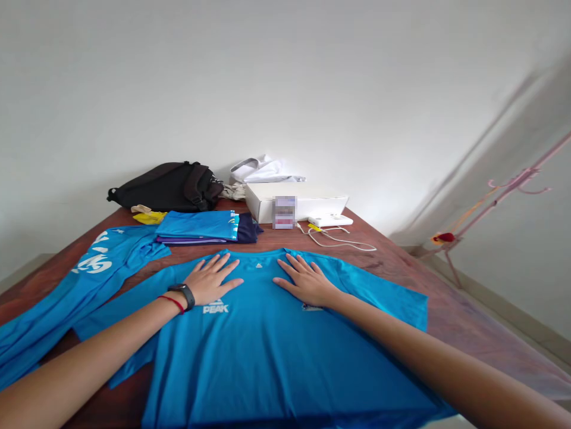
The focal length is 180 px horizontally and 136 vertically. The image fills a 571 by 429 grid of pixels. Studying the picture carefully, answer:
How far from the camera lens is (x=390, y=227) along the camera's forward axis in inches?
61.84

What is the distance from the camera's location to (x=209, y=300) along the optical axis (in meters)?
0.351

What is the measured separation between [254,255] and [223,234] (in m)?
0.118

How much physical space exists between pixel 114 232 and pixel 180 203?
0.240 m

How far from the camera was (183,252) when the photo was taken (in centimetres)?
48.3

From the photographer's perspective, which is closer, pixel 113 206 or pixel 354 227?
pixel 354 227

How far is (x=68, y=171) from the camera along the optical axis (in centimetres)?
82.4

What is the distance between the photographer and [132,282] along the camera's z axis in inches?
14.39

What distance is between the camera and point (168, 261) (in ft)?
1.439

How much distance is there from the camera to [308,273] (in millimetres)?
449

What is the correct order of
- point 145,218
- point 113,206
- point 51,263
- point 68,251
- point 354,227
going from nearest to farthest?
point 51,263, point 68,251, point 145,218, point 354,227, point 113,206

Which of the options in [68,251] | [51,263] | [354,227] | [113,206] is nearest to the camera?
[51,263]

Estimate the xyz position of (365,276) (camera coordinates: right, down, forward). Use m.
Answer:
(0.192, 0.203, 0.513)

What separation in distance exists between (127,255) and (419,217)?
5.666 ft

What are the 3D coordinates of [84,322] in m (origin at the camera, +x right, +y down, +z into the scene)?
(-0.360, 0.260, 0.268)

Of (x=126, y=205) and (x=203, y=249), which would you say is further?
(x=126, y=205)

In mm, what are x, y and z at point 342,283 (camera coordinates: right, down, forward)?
(127, 214, 474)

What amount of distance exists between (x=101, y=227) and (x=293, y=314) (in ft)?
2.268

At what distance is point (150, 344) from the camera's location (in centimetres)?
26.4

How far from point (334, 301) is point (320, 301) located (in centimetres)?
2.6

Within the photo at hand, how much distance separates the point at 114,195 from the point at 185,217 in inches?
14.29

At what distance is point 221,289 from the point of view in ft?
1.236

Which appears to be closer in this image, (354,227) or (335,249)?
(335,249)
